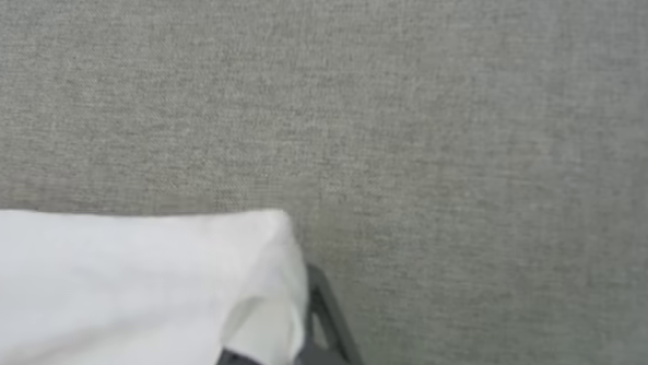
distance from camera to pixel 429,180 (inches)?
~6.2 in.
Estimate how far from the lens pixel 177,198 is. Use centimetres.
~16.4 cm.
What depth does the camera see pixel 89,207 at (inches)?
~6.5 in.
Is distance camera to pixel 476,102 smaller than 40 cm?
Yes.
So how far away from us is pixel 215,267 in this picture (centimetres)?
~13.8 cm.
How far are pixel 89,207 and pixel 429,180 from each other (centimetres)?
~10.6 cm.
